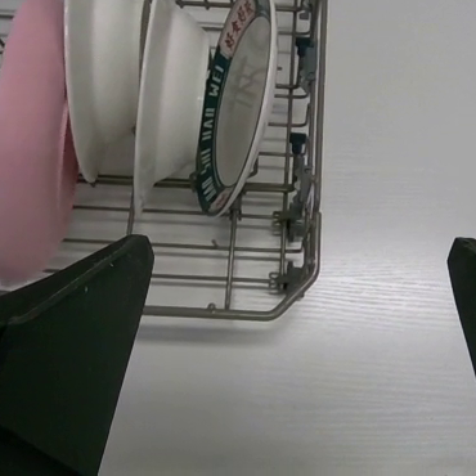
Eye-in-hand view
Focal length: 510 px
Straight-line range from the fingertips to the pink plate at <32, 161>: 212mm.
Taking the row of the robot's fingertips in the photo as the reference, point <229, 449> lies below it.
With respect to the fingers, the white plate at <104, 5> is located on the left.
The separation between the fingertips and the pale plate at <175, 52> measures 224mm.
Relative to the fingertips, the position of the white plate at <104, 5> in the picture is higher.
